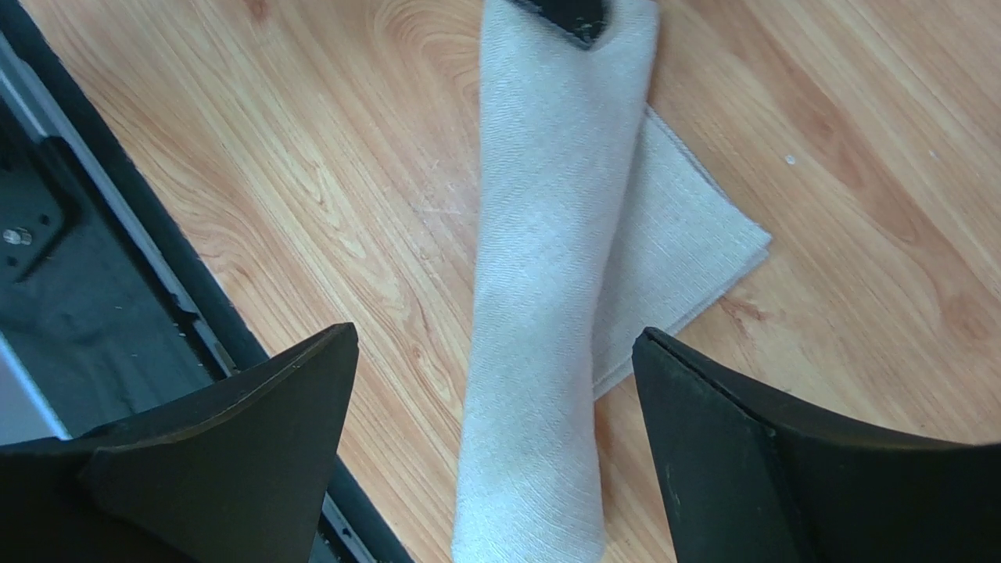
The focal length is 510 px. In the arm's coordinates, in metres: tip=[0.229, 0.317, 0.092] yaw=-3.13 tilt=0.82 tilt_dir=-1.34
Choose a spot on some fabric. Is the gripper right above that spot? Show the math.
Fabric: at (620, 243)
Where the gripper would land: (520, 315)
Error right in the picture ~ 0.036 m
Error up in the picture ~ 0.026 m
Picture right, in the arm's axes = (cos(yaw), sin(yaw)) = (cos(-3.13), sin(-3.13)) = (-1.000, -0.012)
Picture up, in the arm's axes = (-sin(yaw), cos(yaw)) = (0.012, -1.000)
Move = error right * picture right + error up * picture up = 0.036 * (-1.000, -0.012) + 0.026 * (0.012, -1.000) = (-0.036, -0.026) m
Goal = tip + move = (0.229, 0.317) + (-0.036, -0.026) = (0.193, 0.291) m
Distance to move = sqrt((-0.036)**2 + (-0.026)**2) = 0.044 m
Lined up (within 0.02 m)? 0.044 >= 0.02, so no
